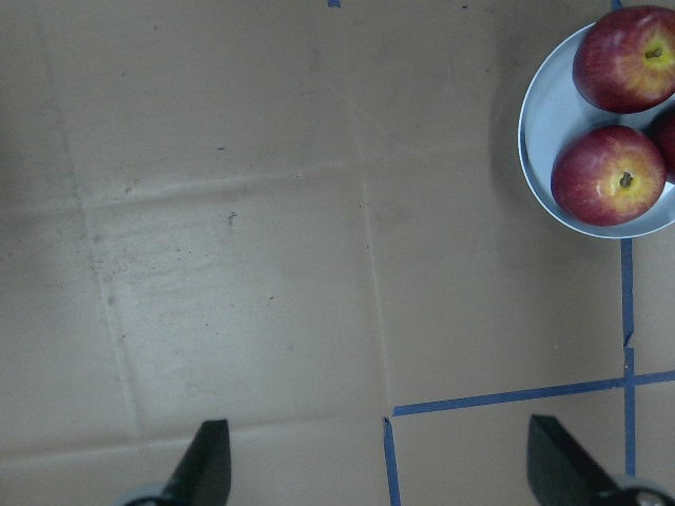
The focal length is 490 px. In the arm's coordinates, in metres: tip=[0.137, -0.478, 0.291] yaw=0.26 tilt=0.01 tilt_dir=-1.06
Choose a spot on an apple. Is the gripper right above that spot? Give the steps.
Apple: pixel (608, 176)
Going straight down, the gripper lands at: (354, 280)
Error right in the image ≈ 0.190 m
Error up in the image ≈ 0.086 m
Image right, in the arm's axes = (cos(yaw), sin(yaw)) = (cos(0.26), sin(0.26)) = (0.966, 0.257)
Image up, in the arm's axes = (-sin(yaw), cos(yaw)) = (-0.257, 0.966)
Move = error right × image right + error up × image up = 0.190 × (0.966, 0.257) + 0.086 × (-0.257, 0.966) = (0.161, 0.132) m
New position = tip + move = (0.137, -0.478) + (0.161, 0.132) = (0.298, -0.346) m
Distance to move = √(0.161² + 0.132²) = 0.208 m
Lined up (within 0.02 m)? 0.208 ≥ 0.02, so no
